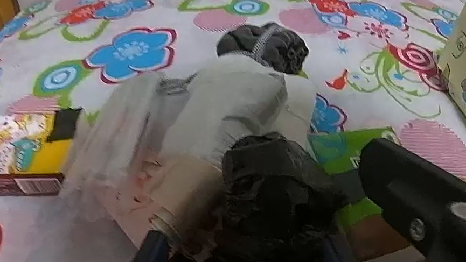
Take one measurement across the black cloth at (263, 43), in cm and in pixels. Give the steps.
Real span ≈ 6.0 cm
Opposite edges: (225, 33), (307, 55)
Span in pixels = √((307 - 225)² + (55 - 33)²) = 85 px
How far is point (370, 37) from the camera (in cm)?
29.2
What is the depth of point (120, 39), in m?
0.29
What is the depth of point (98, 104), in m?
0.22
